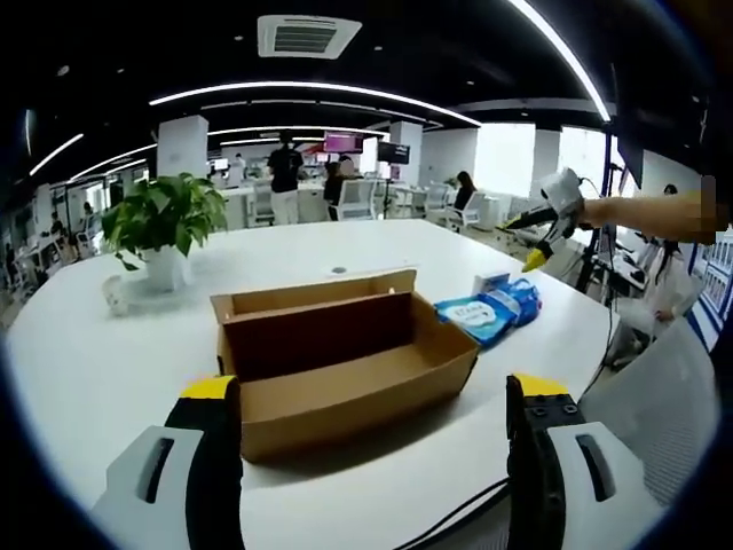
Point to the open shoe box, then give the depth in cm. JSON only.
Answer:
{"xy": [344, 361], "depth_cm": 34.3}

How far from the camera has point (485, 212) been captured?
4499 mm

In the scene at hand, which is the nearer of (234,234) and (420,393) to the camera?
(420,393)

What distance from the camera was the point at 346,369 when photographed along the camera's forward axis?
32.9 centimetres

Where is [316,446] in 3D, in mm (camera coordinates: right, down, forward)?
(-62, 182, 202)

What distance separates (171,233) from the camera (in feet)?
1.287

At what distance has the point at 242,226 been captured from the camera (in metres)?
2.813

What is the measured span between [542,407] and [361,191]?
2.958 m

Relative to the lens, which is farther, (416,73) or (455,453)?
(416,73)

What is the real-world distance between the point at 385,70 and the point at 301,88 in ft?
5.793

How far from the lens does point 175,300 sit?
428 mm

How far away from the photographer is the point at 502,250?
11.644 feet

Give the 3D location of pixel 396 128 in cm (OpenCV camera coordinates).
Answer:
(62.7, -420.1, 616.1)

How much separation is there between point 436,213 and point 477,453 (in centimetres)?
373.5

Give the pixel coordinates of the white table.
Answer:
(91, 367)

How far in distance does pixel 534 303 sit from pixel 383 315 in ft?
1.178

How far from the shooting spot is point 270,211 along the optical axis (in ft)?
9.358

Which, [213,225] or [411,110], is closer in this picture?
[213,225]

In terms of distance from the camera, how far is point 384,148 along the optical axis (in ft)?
12.008
